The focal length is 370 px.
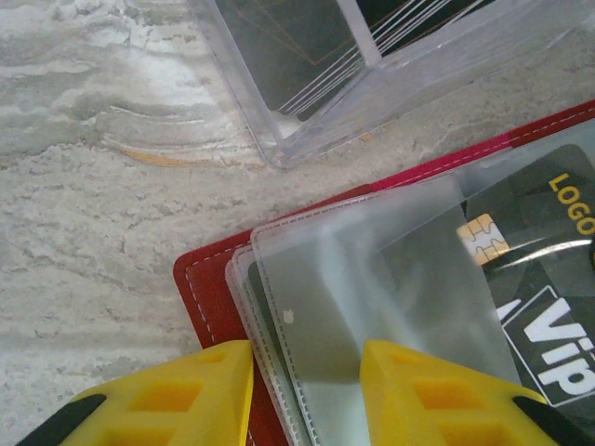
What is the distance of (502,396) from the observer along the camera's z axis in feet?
0.203

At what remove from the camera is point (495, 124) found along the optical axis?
0.109 m

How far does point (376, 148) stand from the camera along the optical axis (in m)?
0.105

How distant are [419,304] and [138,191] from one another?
80 millimetres

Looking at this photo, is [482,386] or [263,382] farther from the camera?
[263,382]

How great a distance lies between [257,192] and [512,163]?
2.79 inches

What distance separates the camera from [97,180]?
0.096 m

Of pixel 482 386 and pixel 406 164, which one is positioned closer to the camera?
pixel 482 386

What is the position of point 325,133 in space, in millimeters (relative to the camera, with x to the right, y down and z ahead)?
(6, -23, 93)

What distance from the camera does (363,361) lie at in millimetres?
90

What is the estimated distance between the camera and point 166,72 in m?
0.098

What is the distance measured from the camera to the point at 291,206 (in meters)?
0.102

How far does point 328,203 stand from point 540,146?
0.064 m

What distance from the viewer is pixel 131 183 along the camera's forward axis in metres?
0.097

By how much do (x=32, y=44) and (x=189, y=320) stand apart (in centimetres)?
8.3

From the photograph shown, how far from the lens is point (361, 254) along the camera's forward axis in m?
0.094

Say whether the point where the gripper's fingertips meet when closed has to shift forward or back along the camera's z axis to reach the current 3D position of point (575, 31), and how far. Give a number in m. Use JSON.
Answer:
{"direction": "forward", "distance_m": 0.019}

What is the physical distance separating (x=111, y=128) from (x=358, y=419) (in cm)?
10.2

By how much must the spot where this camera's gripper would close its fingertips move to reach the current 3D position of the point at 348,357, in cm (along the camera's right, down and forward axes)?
(1.1, 0.0, 0.1)

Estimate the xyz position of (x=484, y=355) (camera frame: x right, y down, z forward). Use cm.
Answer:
(4.7, 3.4, 9.4)

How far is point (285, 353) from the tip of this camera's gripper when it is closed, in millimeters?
6

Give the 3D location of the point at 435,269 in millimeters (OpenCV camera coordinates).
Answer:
(34, 12, 93)

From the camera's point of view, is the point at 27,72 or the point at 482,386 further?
the point at 27,72

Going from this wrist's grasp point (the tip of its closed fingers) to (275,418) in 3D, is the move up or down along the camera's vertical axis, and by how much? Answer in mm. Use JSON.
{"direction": "down", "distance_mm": 18}

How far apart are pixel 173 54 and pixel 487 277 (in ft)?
0.334
